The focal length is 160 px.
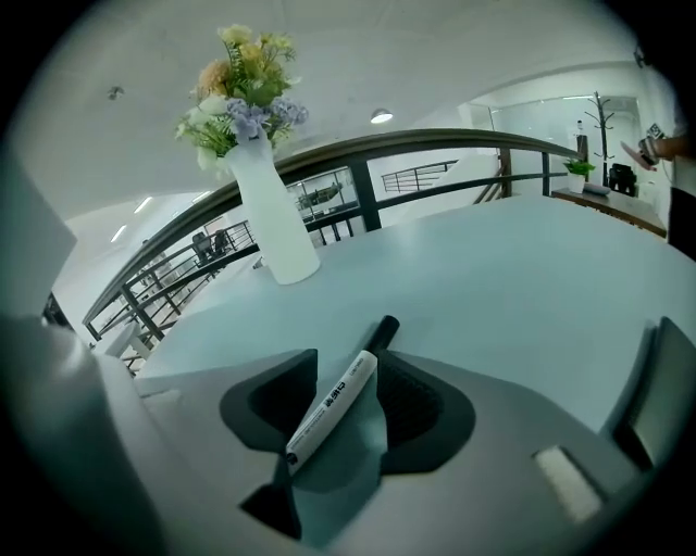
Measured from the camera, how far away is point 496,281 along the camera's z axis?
0.502ft

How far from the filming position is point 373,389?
10.5 cm

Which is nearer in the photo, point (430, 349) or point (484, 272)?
point (430, 349)

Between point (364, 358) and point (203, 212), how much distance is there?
0.653 m

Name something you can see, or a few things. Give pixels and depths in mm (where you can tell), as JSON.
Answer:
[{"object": "pale blue desk", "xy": [511, 294]}, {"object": "black cap", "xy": [384, 332], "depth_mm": 136}]

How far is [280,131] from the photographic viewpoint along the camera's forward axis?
0.199 meters

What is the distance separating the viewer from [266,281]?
0.330m

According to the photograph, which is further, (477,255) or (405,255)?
(405,255)

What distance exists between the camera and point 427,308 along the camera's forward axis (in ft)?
0.515

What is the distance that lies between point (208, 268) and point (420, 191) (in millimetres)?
912

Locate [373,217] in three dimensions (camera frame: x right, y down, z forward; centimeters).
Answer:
(9.2, -20.0, 58.6)

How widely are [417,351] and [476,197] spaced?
2944 millimetres

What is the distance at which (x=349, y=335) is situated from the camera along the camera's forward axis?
0.158 m

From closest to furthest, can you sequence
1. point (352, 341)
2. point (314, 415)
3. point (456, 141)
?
1. point (314, 415)
2. point (352, 341)
3. point (456, 141)

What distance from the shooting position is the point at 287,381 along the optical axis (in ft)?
0.229

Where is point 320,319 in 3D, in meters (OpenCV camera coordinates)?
(-0.033, 0.057, 0.188)

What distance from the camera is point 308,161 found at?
443 mm

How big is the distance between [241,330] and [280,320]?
6.5cm
